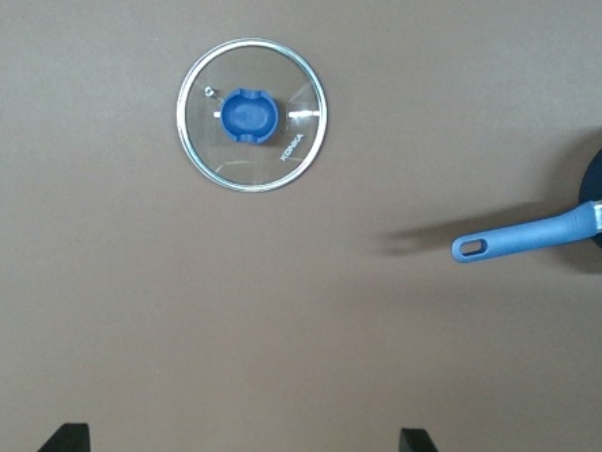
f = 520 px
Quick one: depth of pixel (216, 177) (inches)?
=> about 24.5 inches
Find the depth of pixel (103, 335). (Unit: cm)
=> about 65.1 centimetres
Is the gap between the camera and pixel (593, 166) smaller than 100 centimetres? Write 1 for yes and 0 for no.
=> 1
